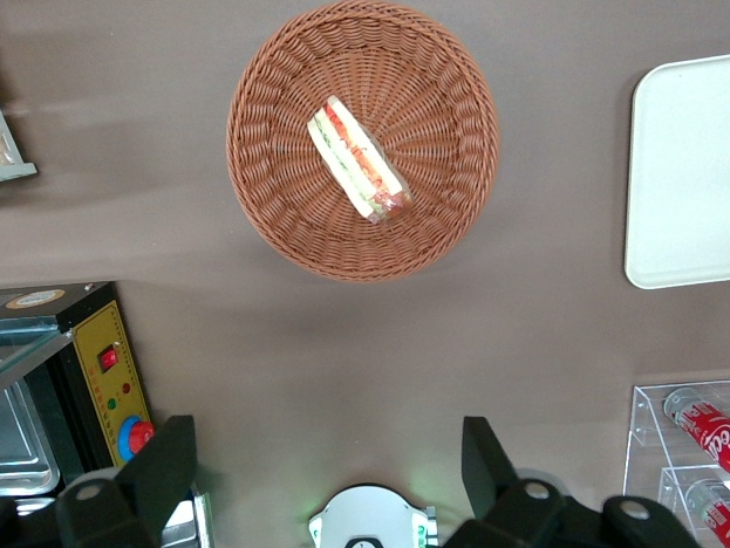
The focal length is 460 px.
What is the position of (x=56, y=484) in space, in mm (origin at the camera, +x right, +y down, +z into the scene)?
(-392, 268, 574)

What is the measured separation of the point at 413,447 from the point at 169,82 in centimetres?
58.6

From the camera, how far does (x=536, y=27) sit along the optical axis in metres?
0.494

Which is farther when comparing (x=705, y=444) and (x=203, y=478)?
(x=203, y=478)

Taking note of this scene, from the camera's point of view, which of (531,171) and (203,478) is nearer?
(531,171)

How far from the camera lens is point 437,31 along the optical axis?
1.460 feet

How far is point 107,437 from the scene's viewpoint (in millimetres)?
562

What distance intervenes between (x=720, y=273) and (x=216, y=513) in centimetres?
80.9

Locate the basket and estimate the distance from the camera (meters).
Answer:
(271, 213), 0.531 meters

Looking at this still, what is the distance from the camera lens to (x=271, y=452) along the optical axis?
68.7 centimetres

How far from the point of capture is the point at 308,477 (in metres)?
0.699

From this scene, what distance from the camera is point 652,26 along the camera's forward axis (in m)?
0.490

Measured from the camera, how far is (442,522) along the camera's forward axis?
71.9cm

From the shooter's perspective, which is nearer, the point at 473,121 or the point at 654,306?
the point at 473,121

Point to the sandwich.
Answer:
[357, 161]

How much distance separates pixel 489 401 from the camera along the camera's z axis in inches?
25.44

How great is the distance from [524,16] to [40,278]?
2.237 ft

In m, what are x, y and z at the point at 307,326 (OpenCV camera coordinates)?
(-0.078, 0.071, 0.617)

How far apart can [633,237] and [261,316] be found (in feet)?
1.600
